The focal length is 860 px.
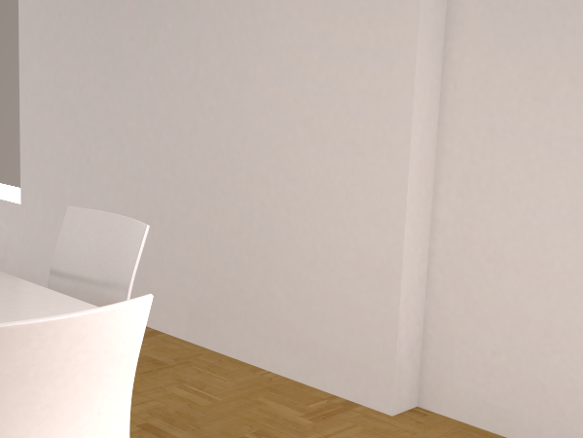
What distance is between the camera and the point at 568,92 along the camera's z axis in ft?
10.6

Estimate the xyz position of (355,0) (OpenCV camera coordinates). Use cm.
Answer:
(28, -93, 371)

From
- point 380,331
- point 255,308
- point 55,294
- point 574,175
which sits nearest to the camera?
point 55,294

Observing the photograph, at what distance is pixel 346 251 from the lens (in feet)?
12.6

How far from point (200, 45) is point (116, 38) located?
2.44 ft

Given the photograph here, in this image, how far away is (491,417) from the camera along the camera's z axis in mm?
3574

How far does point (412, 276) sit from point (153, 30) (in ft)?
6.75

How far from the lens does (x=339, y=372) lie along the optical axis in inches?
155

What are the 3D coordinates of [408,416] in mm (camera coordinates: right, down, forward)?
(511, 865, 3734)

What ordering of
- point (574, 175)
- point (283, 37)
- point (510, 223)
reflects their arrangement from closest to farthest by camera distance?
point (574, 175) < point (510, 223) < point (283, 37)

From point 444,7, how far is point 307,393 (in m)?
1.83

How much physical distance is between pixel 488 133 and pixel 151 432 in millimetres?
1817

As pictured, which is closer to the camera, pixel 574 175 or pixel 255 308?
pixel 574 175

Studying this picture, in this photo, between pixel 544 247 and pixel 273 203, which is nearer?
pixel 544 247

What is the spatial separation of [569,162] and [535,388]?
3.04 ft

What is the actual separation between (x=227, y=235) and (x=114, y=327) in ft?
8.48

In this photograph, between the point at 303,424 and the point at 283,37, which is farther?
the point at 283,37

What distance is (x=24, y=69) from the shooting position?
5.72 meters

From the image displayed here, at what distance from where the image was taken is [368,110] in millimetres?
3700

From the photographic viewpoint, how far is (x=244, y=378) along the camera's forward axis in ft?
13.7

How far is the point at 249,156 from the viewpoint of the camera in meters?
4.26

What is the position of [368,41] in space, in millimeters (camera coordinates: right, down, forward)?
(328, -754, 3673)

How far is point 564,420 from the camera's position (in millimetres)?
3326
